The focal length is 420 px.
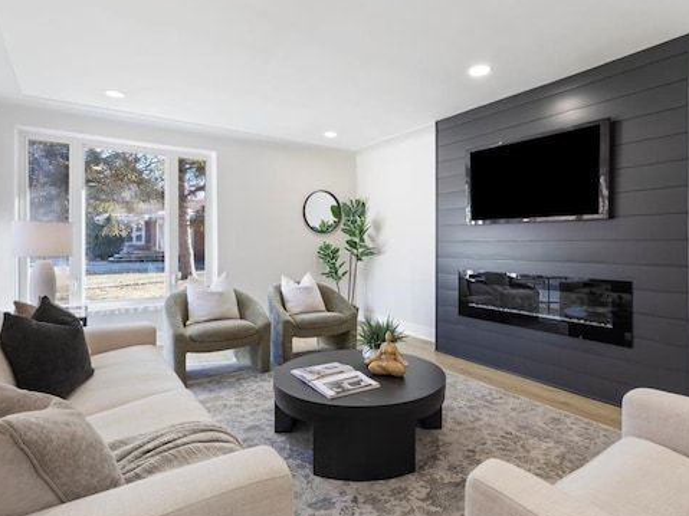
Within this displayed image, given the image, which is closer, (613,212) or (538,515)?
(538,515)

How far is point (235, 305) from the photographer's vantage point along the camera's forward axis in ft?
12.8

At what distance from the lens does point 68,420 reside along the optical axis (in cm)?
101

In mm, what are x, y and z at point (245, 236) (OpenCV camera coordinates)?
(-1224, -275, 5239)

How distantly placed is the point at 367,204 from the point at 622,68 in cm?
347

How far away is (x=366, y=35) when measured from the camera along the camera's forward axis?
258cm

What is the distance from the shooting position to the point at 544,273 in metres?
3.36

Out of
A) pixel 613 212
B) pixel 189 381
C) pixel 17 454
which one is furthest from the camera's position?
pixel 189 381

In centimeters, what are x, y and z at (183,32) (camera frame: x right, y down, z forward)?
(-99, -140, 259)

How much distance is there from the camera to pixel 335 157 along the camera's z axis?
233 inches

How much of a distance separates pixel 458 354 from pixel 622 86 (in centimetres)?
267

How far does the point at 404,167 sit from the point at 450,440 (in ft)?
11.5

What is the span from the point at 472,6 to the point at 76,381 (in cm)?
283

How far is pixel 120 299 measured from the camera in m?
4.63

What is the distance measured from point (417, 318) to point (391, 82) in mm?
2772

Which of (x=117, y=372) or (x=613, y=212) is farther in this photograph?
(x=613, y=212)

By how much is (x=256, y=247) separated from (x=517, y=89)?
11.3 ft

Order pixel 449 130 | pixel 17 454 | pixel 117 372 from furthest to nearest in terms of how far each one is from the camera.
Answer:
pixel 449 130 → pixel 117 372 → pixel 17 454

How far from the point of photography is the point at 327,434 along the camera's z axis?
2.09m

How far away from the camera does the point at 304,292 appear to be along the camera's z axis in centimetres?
421

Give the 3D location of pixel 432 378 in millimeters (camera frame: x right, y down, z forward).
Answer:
(501, 682, 2379)

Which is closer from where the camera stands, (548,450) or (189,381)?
(548,450)

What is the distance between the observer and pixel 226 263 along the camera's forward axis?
16.7 ft
